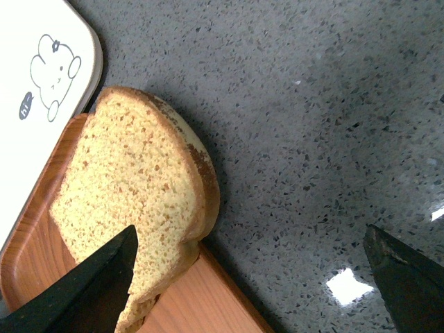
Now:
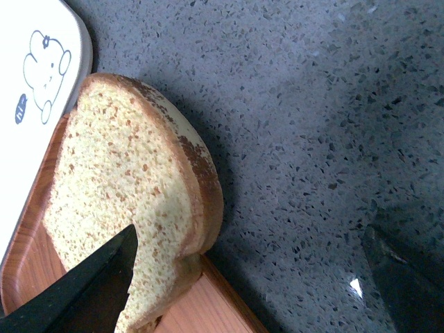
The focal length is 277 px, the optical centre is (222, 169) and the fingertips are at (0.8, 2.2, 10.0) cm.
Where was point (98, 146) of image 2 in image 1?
[114, 147]
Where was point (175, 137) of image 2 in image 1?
[185, 145]
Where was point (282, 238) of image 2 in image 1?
[265, 229]
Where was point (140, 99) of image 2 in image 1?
[156, 112]
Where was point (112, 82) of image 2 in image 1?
[130, 95]
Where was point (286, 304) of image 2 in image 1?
[267, 282]
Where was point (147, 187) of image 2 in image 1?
[158, 184]
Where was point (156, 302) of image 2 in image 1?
[160, 278]
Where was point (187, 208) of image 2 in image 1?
[192, 201]
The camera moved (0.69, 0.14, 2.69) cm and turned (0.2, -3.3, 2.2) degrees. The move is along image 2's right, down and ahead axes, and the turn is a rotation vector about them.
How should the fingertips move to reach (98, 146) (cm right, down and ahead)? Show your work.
Match in image 1: (114, 147)
Lens distortion: small
Corrected for the turn = (114, 147) rotated by (-0.2, 3.3, -2.2) degrees = (131, 152)
Shift in x = 131 - 98 = 33 px
Pixels from centre = 131 - 222 = -91 px
Depth = (focal length · move right - pixels from centre · move ahead) / shift = (277 · 0.69 - (-91) · 2.69) / 33 = (191.13 - (-244.79)) / 33 = 435.92 / 33 = 13.2 cm
Right of the camera = (x - centre x) · depth / focal length = (98 - 222) · 13.2 / 277 = -5.9 cm
Down from the camera = (y - centre y) · depth / focal length = (146 - 169) · 13.2 / 277 = -1.1 cm
From the fingertips = (right, down, depth) - fingertips = (-5.9, -1.1, 13.2) - (0.8, 2.2, 10.0) = (-6.7, -3.3, 3.2) cm
Between the fingers? no
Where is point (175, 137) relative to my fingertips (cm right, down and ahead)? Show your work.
Match in image 1: (185, 145)
Lens distortion: small
Corrected for the turn = (185, 145) rotated by (-0.2, 3.3, -2.2) degrees = (200, 147)
Shift in x = 200 - 175 = 25 px
Pixels from centre = 200 - 222 = -22 px
Depth = (focal length · move right - pixels from centre · move ahead) / shift = (277 · 0.69 - (-22) · 2.69) / 25 = (191.13 - (-59.18)) / 25 = 250.31 / 25 = 10.0 cm
Right of the camera = (x - centre x) · depth / focal length = (175 - 222) · 10.0 / 277 = -1.7 cm
Down from the camera = (y - centre y) · depth / focal length = (137 - 169) · 10.0 / 277 = -1.2 cm
From the fingertips = (right, down, depth) - fingertips = (-1.7, -1.2, 10.0) - (0.8, 2.2, 10.0) = (-2.5, -3.4, 0.0) cm
Between the fingers? no
